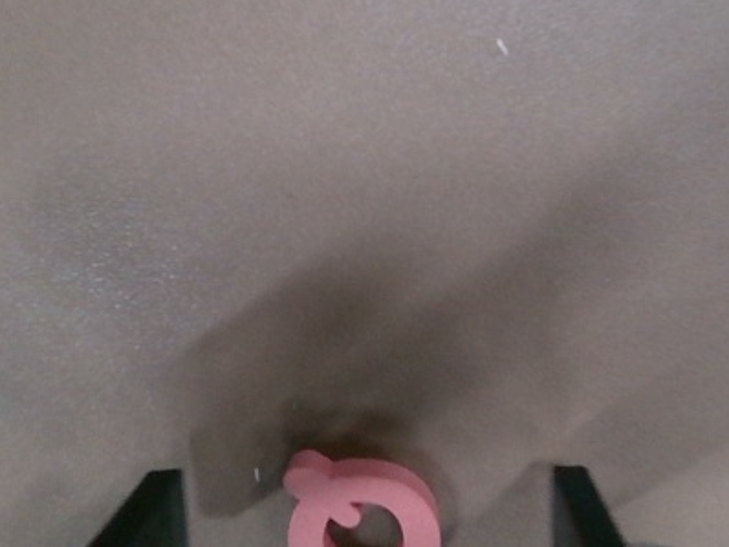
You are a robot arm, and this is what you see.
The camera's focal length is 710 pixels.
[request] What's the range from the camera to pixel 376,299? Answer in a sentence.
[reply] That's 14.8 centimetres.
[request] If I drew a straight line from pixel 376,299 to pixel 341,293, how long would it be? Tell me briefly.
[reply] Approximately 0.7 centimetres.
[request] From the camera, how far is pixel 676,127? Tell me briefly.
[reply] About 13.3 centimetres from the camera.
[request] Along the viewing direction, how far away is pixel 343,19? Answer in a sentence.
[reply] I'd estimate 13.4 centimetres.
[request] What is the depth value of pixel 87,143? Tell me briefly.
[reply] 14.5 centimetres from the camera.
